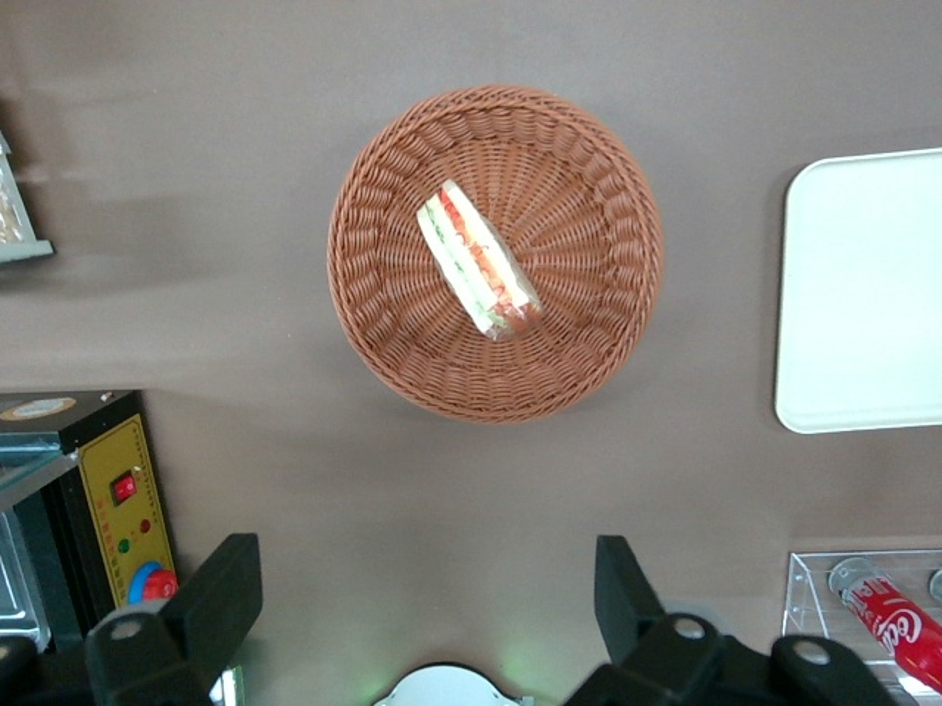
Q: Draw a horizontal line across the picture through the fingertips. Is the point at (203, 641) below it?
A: Yes.
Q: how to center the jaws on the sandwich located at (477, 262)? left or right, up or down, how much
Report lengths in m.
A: Move the gripper 0.016m to the right and 0.080m up.
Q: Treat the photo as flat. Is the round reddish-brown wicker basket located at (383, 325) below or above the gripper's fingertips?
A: In the photo, the round reddish-brown wicker basket located at (383, 325) is above the gripper's fingertips.
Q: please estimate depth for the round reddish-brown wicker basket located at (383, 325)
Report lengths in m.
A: The camera is 0.553m from the round reddish-brown wicker basket located at (383, 325).
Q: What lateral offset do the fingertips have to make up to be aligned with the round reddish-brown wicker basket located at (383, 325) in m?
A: From here, 0.074m to the left.
